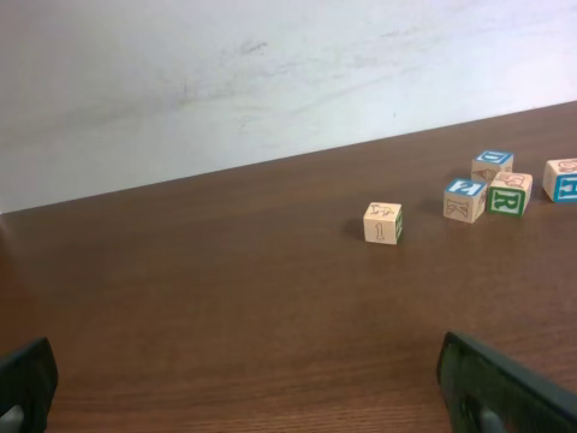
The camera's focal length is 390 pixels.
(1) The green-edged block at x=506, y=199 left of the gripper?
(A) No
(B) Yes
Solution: (A) No
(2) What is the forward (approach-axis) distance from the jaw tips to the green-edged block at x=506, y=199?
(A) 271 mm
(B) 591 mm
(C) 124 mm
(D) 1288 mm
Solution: (A) 271 mm
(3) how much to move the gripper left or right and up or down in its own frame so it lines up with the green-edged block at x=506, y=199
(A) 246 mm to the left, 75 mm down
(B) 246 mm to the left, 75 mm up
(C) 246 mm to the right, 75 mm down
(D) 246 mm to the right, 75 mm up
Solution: (C) 246 mm to the right, 75 mm down
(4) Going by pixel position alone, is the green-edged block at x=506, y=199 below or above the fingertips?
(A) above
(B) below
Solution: (A) above
